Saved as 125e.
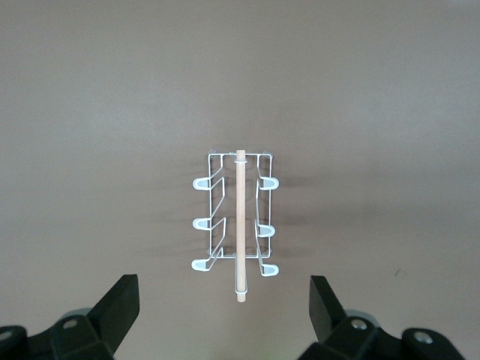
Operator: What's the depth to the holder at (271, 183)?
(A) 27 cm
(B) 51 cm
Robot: (B)
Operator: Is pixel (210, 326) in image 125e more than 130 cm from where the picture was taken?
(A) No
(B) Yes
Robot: (A)
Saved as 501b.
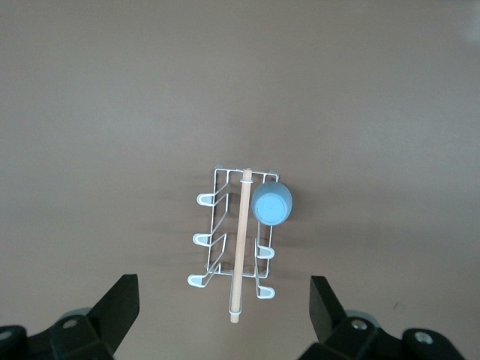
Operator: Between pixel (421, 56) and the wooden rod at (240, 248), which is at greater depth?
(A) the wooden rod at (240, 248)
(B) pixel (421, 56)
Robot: (B)
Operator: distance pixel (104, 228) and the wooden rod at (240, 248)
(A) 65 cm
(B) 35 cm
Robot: (B)
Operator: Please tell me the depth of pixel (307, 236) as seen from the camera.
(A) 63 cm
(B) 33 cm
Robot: (A)
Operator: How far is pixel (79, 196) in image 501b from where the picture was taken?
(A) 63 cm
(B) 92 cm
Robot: (A)
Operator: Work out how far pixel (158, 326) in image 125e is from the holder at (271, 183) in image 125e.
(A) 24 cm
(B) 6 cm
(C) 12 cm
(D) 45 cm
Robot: (D)
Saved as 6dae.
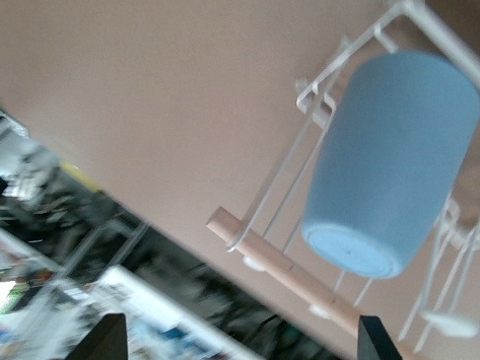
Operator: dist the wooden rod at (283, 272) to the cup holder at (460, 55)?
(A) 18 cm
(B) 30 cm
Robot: (A)
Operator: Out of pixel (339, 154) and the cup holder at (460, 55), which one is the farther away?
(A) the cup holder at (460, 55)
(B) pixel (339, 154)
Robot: (A)
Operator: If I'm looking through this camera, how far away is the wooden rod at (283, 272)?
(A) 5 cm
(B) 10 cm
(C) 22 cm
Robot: (C)
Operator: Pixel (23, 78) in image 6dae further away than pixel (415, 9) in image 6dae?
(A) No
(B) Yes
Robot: (B)
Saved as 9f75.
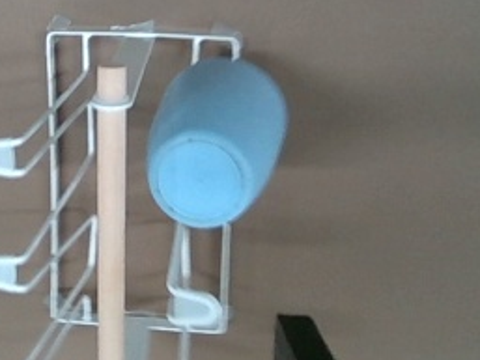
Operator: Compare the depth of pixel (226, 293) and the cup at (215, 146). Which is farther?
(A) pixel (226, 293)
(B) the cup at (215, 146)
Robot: (A)
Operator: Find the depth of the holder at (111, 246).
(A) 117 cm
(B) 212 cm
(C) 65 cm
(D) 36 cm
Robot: (D)
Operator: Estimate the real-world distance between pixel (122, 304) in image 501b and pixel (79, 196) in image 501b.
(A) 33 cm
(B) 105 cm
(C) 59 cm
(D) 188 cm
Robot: (C)
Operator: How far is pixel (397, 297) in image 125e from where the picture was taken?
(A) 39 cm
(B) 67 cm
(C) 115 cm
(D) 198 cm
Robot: (B)
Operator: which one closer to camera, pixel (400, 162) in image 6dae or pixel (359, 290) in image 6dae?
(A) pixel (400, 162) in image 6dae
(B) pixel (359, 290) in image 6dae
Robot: (A)
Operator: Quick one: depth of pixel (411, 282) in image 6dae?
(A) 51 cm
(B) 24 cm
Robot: (A)
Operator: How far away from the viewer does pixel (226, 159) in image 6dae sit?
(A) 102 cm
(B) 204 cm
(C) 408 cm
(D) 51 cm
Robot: (D)
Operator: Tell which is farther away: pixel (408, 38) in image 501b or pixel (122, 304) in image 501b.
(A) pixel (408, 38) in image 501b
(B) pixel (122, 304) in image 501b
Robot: (A)
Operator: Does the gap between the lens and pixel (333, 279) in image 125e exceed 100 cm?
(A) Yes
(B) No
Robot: (B)
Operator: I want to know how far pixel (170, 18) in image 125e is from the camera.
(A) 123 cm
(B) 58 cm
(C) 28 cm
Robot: (B)
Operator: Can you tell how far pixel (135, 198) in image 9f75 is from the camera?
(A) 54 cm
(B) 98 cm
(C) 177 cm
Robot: (A)
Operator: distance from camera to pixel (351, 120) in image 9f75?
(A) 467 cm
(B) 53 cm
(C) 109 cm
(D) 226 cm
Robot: (B)
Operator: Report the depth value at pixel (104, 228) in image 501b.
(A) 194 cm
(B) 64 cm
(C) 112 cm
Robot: (B)
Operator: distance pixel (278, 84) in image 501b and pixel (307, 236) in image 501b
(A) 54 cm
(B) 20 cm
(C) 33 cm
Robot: (C)
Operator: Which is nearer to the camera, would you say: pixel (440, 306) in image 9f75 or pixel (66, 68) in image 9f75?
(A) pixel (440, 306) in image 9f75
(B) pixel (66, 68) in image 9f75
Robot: (B)
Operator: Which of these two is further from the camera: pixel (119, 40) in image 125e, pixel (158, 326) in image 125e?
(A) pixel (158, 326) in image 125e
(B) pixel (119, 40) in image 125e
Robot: (A)
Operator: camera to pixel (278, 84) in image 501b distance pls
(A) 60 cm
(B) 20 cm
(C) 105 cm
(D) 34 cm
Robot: (A)
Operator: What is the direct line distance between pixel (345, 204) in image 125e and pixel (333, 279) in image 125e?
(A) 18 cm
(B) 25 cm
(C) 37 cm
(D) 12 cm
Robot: (A)
